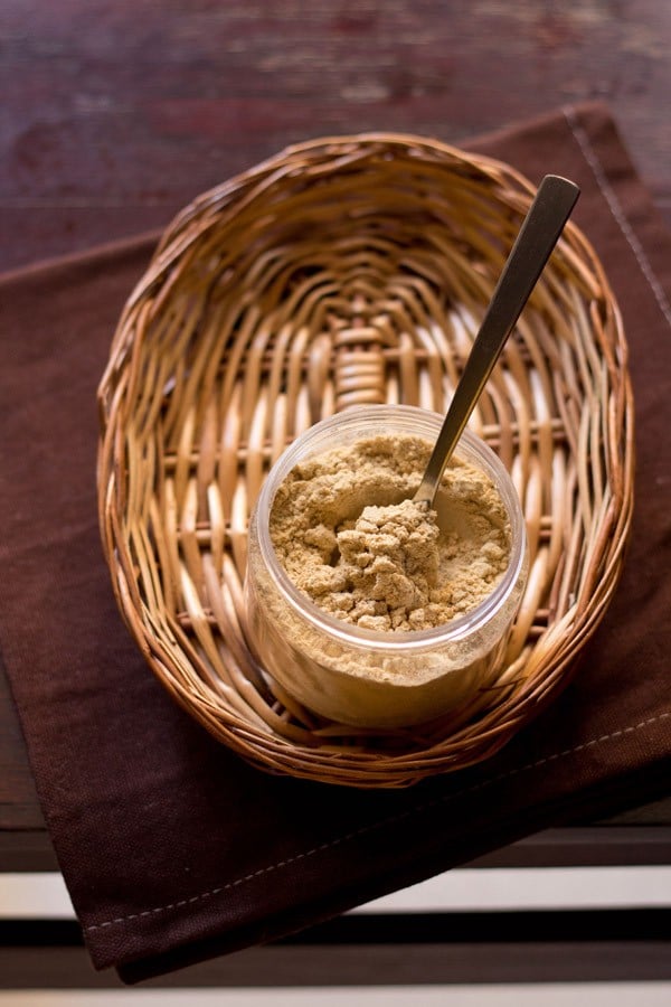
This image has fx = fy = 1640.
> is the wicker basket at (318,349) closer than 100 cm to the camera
Yes.
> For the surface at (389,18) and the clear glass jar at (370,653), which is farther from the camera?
The surface at (389,18) lies farther out.
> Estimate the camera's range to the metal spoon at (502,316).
Roughly 50.0 cm from the viewpoint.
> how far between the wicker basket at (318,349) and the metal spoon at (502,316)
My estimate is 12.7 cm.
